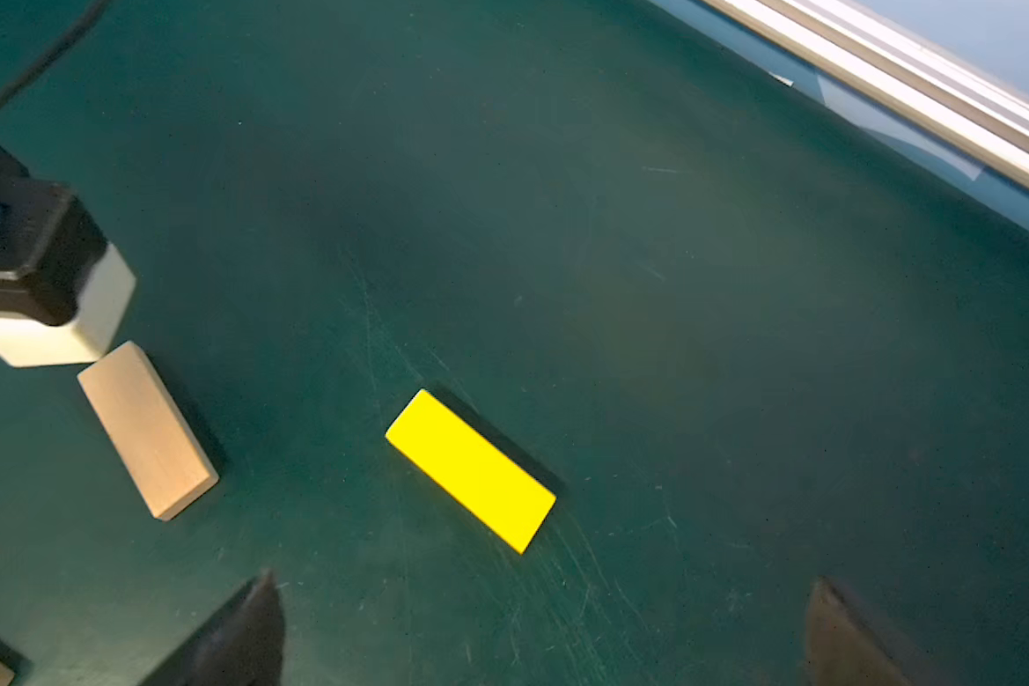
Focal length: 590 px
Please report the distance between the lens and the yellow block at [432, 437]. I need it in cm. Roughly 31.9 cm.
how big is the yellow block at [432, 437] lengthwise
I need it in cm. Roughly 9.2 cm.
